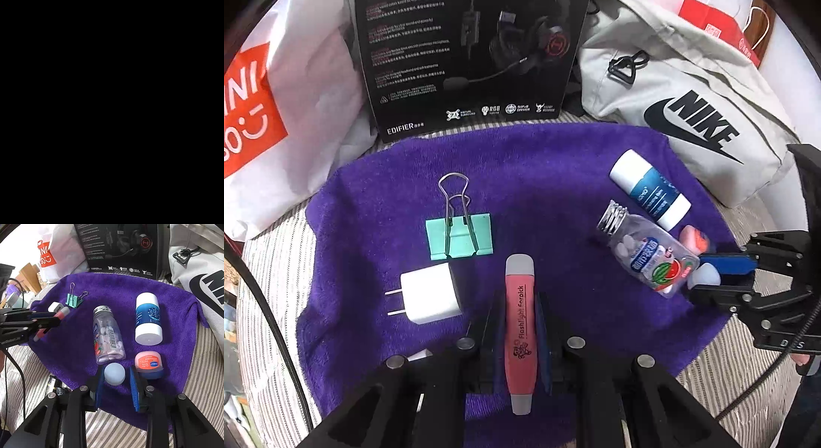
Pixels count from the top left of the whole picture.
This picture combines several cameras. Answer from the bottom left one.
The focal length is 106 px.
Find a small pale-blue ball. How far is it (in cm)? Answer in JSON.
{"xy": [114, 374], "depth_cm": 10.3}
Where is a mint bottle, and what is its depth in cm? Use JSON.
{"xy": [107, 334], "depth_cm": 12.3}
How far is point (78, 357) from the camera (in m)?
0.154
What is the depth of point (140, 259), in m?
0.183
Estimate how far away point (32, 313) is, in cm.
14.1
